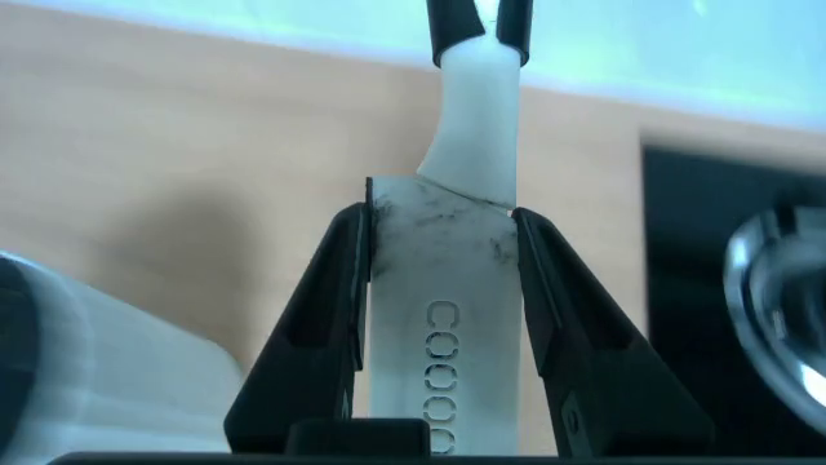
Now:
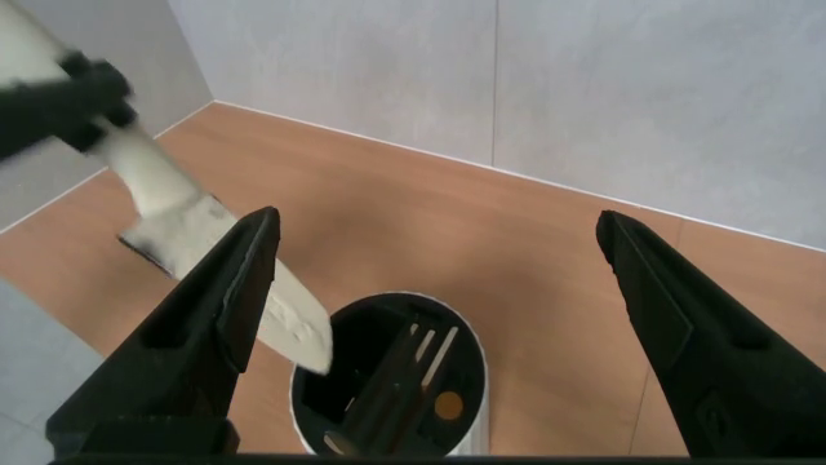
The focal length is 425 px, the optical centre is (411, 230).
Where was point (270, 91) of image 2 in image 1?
out of view
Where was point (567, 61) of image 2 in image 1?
out of view
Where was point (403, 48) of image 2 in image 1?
out of view
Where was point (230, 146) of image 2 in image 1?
out of view
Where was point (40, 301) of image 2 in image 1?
out of view
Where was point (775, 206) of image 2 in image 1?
[567, 56]
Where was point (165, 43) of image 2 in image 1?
out of view
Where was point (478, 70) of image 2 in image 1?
out of view
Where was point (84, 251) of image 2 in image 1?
out of view
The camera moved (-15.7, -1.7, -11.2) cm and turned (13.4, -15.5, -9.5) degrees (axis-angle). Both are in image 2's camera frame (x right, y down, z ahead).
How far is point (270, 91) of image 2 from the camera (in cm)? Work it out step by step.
In image 1: out of view, so can't triangulate
Depth by eye ≈ 100.2 cm
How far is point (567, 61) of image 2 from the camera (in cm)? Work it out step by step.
In image 1: out of view, so can't triangulate
Depth by eye ≈ 59.3 cm
